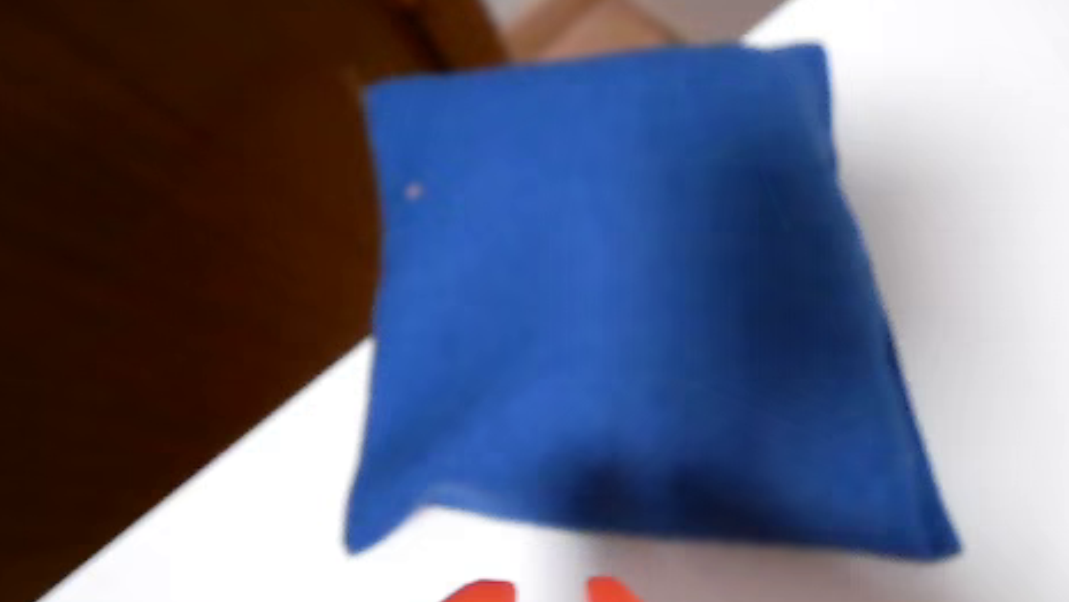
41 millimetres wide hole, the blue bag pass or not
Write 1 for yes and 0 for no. 0
